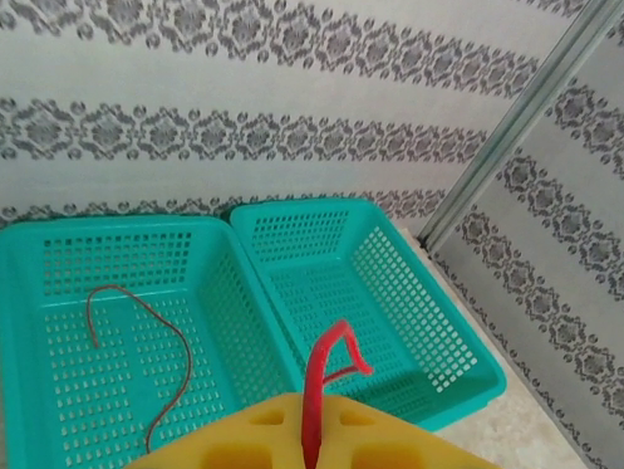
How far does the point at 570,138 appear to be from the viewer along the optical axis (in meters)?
0.769

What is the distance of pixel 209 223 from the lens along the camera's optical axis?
613 mm

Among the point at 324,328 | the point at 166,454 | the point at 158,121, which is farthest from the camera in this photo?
the point at 324,328

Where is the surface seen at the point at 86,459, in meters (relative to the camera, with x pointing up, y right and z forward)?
(-0.216, -0.217, 0.467)

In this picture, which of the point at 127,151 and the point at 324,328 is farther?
the point at 324,328

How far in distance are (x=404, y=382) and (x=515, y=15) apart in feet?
1.704

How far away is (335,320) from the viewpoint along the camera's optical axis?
28.37 inches

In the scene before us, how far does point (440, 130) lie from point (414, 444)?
0.755 meters

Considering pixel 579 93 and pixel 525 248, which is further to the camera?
pixel 525 248

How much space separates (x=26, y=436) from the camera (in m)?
0.383

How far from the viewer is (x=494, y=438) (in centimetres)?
68.0

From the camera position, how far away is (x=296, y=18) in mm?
517

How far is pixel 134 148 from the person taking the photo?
1.776 feet

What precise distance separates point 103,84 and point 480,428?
636 mm

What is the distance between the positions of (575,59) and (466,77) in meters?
0.180

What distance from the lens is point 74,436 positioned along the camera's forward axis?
477mm

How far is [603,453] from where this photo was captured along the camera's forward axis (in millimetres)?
761

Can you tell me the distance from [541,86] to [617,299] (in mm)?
348

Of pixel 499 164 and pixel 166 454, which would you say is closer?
pixel 166 454

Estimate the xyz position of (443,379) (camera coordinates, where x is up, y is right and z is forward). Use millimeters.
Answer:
(-199, 181, 677)

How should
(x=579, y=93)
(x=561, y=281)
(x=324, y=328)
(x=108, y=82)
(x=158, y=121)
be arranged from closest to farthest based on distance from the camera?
(x=108, y=82), (x=158, y=121), (x=324, y=328), (x=579, y=93), (x=561, y=281)

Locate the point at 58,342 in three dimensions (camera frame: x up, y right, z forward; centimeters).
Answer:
(-11.9, -28.0, 53.8)

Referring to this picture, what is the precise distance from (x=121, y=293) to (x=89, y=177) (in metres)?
0.151
